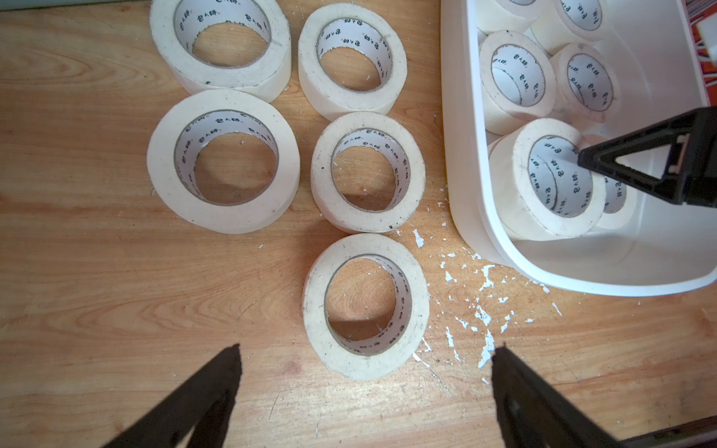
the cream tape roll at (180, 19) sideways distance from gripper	left by 160mm
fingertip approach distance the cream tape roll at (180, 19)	209mm
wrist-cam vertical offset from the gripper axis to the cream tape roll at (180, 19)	up by 134mm
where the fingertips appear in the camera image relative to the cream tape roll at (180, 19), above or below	below
